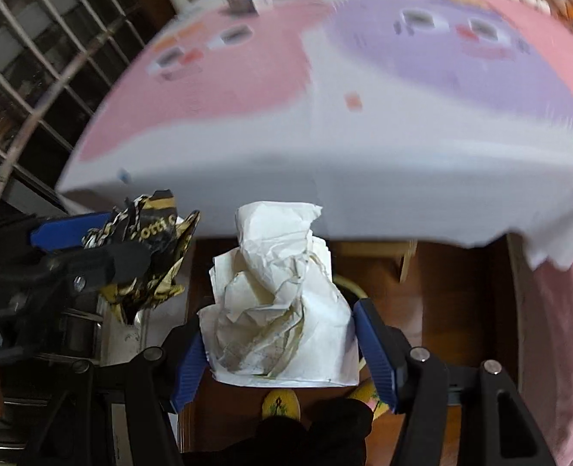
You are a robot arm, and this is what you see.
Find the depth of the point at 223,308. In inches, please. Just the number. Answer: 3.9
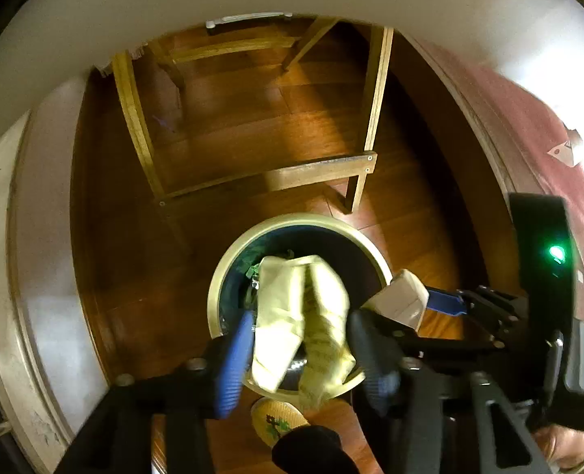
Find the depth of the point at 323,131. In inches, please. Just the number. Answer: 25.7
